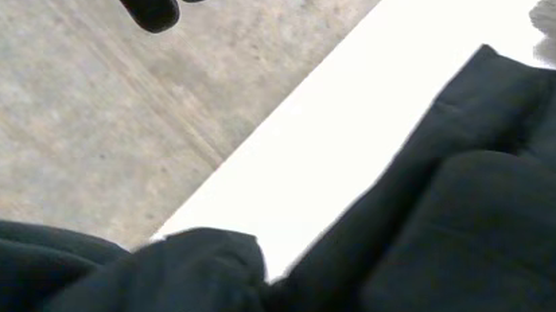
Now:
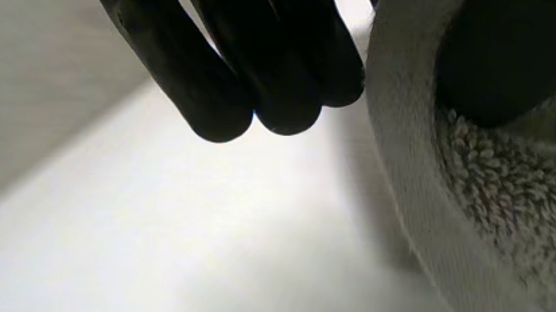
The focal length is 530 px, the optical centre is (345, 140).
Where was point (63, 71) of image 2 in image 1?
[143, 142]
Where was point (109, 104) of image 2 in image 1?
[200, 175]
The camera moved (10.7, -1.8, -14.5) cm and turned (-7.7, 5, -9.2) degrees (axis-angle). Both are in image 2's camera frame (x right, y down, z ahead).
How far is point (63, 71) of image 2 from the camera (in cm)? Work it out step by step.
Same point in image 1: (143, 142)
Lens distortion: small
With the camera's turn undone = (143, 142) rotated by (7.7, -5, 9.2) degrees = (93, 31)
Parallax in y = 31 - 71 = -40 px
Pixels from centre = 31 - 140 = -109 px
Depth = (focal length * move down - pixels from centre * move ahead) / parallax = (530 * (-1.8) - (-109) * (-14.5)) / (-40) = (-954 - 1580.5) / (-40) = -2534.5 / (-40) = 63.4 cm
